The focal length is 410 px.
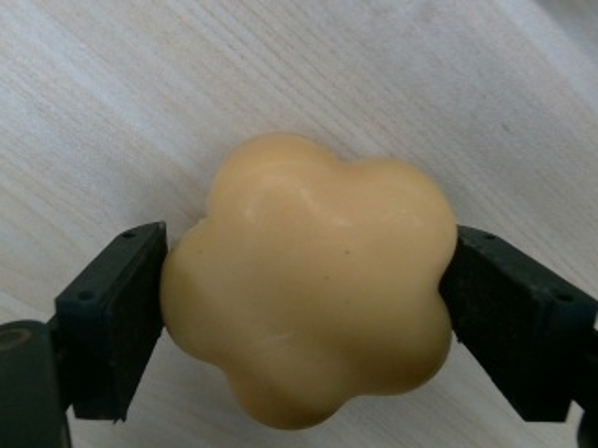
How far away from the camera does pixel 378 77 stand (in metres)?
0.106

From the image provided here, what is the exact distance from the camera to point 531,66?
0.108m

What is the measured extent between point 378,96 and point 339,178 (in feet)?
0.127

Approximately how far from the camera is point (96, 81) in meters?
0.100

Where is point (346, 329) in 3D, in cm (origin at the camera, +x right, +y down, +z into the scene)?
(0.9, 2.0, 7.8)

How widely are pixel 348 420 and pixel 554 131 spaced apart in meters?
0.105

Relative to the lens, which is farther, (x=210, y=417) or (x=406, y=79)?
(x=210, y=417)

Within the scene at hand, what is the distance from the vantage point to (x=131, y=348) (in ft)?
0.234

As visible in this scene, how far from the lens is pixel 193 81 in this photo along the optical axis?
102mm

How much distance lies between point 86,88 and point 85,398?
0.247 ft

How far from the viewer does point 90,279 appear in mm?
68

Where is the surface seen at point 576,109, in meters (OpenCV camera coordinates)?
(0.073, -0.030, 0.112)

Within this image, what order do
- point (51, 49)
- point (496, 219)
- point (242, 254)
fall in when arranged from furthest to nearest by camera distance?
point (496, 219) > point (51, 49) > point (242, 254)

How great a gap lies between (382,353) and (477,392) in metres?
0.073

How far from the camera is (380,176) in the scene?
8.2 cm

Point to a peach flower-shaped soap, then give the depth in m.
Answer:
[313,280], 0.077 m

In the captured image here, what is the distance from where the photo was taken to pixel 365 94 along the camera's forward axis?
107 millimetres

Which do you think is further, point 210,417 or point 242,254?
point 210,417
